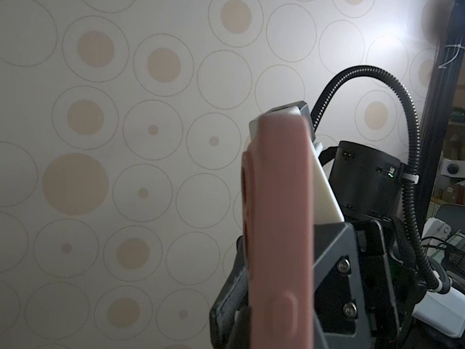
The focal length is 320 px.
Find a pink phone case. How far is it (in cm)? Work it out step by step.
Pixel: (279, 155)
Opposite edges: (248, 270), (311, 269)
Size in the image = sqrt((311 - 248)^2 + (270 - 269)^2) = 63 px
Physical size: about 1.2 cm
Depth = focal length * physical size / size in the image = 320 * 1.2 / 63 = 6.1 cm
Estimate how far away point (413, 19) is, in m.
0.700
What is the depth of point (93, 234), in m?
0.584
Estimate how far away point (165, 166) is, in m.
0.603
